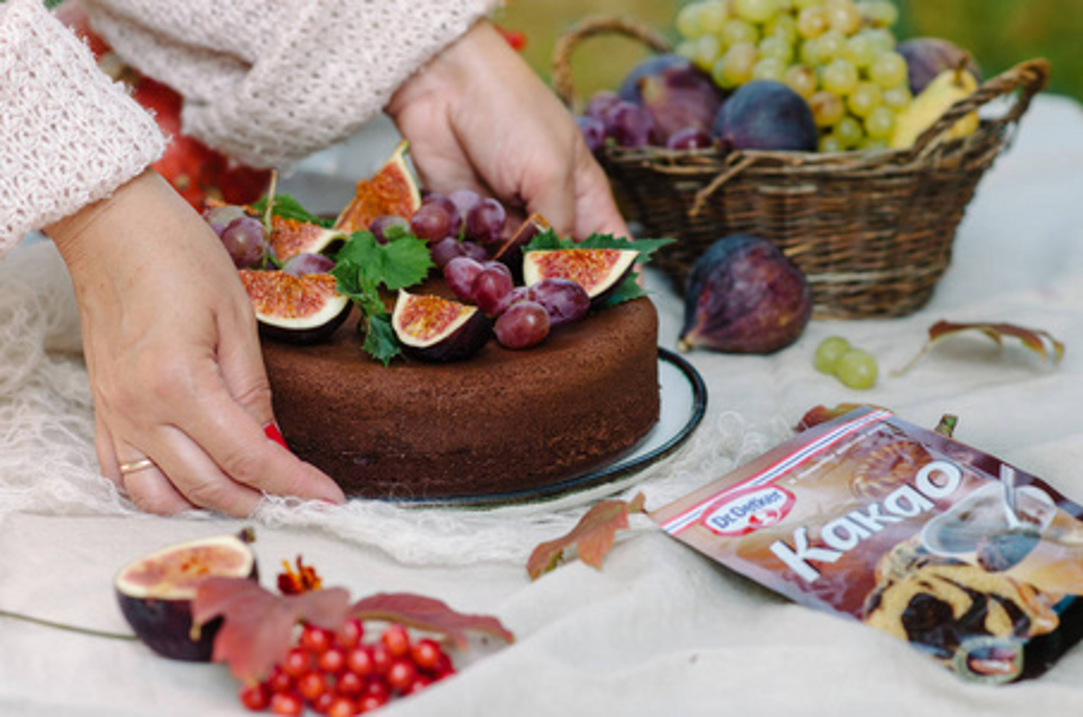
Q: the whole fig seen at x=744, y=299, width
I need it in cm.
A: About 6.3 cm.
Q: How much jaw opening does the banana seen at x=935, y=108 require? I need it in cm.
A: Probably around 3.2 cm.
Q: Camera distance of the wicker basket seen at x=816, y=194? I need it in cm.
A: I'd say 91.0 cm.
Q: Measure longest side of the green leaf garnish seen at x=598, y=244. I need it in cm.
A: Maybe 6.5 cm.
